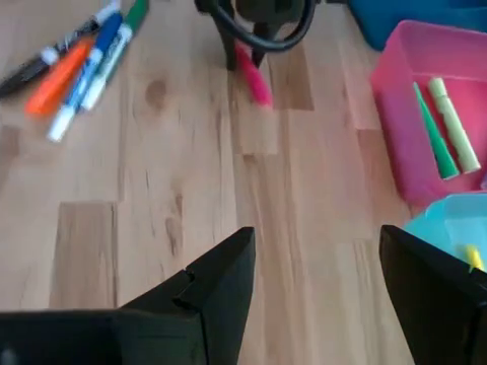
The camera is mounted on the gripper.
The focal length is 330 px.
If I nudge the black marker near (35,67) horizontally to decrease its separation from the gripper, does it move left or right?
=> right
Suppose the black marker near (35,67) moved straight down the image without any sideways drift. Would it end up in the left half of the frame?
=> yes
